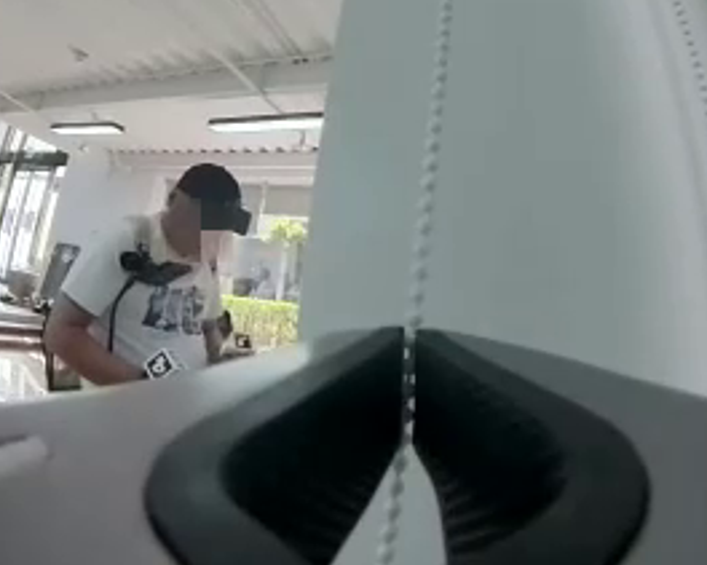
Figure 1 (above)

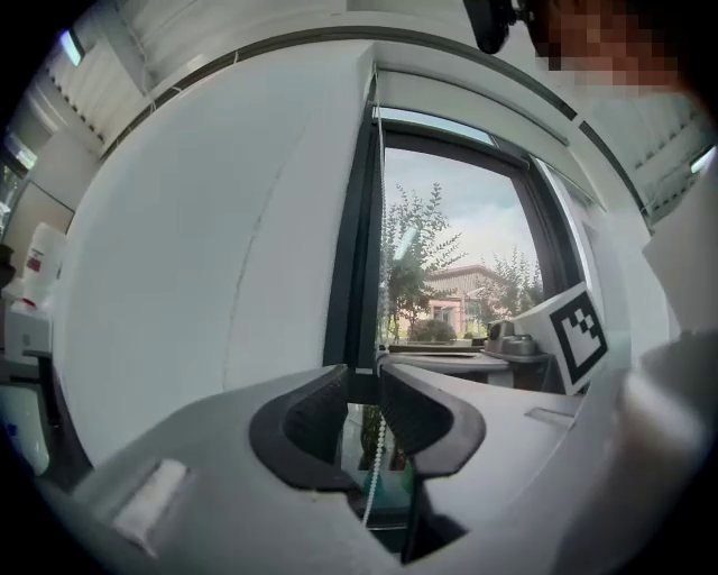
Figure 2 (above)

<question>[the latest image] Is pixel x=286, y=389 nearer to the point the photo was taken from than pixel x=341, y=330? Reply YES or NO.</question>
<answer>YES.</answer>
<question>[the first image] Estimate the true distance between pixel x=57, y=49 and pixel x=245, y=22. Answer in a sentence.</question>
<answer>Pixel x=57, y=49 and pixel x=245, y=22 sit about 2.03 m from each other.</answer>
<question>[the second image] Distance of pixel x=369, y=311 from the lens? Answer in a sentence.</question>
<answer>Measured from the camera, pixel x=369, y=311 is 0.33 m away.</answer>
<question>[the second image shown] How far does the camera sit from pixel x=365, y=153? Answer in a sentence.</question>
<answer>The distance between the lens and pixel x=365, y=153 is 0.39 m.</answer>
